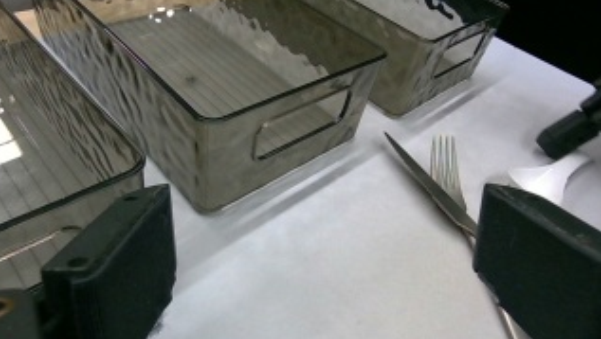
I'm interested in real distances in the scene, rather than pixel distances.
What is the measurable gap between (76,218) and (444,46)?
0.30 meters

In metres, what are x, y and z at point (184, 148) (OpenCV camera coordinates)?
(-0.065, -0.012, 0.230)

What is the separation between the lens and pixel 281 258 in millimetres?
244

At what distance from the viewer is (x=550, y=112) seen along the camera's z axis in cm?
42.7

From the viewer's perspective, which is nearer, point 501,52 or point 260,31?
point 260,31

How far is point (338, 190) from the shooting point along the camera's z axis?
0.962 ft

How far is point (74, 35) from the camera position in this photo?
29.1cm

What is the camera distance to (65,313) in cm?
6.3

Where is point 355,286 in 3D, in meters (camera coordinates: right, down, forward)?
(0.032, 0.069, 0.239)

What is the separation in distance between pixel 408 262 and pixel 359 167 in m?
0.09

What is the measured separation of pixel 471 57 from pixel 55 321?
0.42 m

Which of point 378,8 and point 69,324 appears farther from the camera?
point 378,8

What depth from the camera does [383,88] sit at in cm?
36.2

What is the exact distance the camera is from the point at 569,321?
0.238 feet

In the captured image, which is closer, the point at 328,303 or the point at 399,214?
the point at 328,303

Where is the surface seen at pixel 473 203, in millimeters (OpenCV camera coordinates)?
(129, 26, 308)

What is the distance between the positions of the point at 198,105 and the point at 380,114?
0.16 meters

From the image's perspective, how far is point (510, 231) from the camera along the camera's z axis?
8.6 cm

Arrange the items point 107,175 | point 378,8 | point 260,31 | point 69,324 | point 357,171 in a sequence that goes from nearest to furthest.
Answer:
point 69,324
point 107,175
point 357,171
point 260,31
point 378,8

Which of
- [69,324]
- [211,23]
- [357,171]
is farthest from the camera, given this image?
[211,23]

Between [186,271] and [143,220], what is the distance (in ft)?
0.52

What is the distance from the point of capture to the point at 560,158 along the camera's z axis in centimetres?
36.3

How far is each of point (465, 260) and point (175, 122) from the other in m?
0.20
